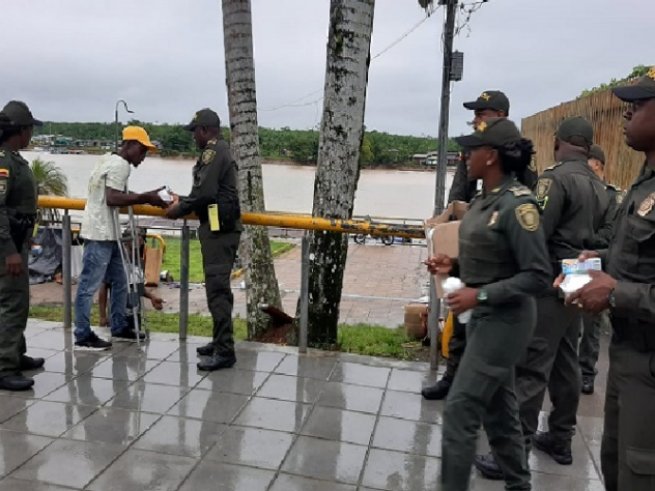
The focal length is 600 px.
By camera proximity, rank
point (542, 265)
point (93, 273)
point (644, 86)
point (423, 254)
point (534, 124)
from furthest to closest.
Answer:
point (423, 254) > point (534, 124) > point (93, 273) > point (542, 265) > point (644, 86)

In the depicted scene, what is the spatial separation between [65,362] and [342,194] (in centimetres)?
269

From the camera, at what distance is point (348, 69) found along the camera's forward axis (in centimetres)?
530

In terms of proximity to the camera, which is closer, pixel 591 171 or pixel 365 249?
pixel 591 171

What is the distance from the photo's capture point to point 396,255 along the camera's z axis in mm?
19212

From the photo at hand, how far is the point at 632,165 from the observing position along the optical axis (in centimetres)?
661

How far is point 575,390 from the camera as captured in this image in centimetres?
358

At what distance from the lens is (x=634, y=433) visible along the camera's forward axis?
2.21 m

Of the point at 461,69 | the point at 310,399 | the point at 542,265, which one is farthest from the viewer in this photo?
the point at 461,69

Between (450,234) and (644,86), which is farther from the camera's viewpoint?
(450,234)

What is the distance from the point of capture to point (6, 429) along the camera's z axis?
3691 millimetres

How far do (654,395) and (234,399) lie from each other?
111 inches

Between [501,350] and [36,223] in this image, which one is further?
[36,223]

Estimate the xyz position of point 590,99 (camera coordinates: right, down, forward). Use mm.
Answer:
(3705, -2054, 8397)

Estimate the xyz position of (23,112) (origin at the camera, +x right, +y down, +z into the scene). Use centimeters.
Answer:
(-215, -94, 436)

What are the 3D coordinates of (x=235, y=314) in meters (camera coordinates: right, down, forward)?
(-1.54, 1.16, 10.21)

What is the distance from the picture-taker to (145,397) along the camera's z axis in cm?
423

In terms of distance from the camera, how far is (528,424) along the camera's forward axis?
11.3 ft

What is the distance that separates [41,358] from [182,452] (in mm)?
1923

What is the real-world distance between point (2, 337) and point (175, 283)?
30.0 ft

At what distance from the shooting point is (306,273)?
5.22 metres

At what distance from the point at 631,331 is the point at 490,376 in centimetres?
71

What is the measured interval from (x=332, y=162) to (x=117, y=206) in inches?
73.5
